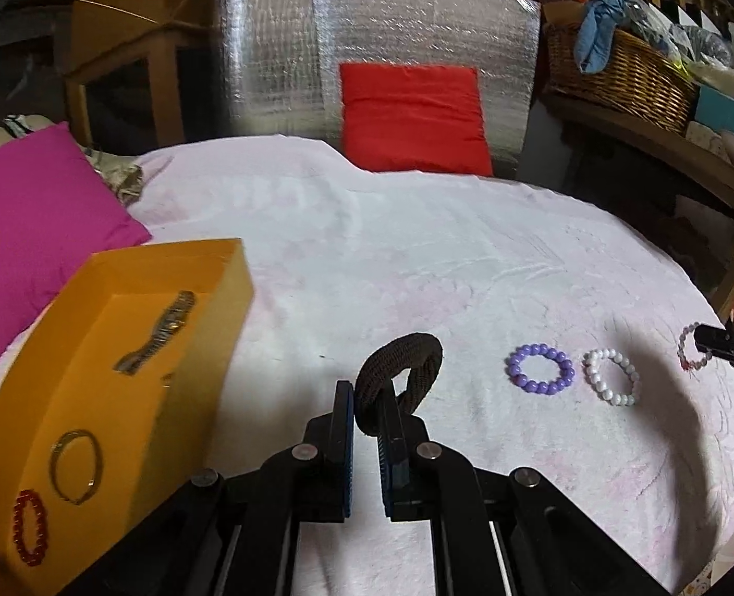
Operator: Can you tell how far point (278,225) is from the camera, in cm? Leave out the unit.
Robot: 41.9
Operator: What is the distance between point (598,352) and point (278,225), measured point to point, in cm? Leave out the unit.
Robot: 40.9
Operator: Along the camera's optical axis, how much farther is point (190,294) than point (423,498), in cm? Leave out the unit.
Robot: 21.2
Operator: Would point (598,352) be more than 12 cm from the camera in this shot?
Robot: yes
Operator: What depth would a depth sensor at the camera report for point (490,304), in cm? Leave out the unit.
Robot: 28.8
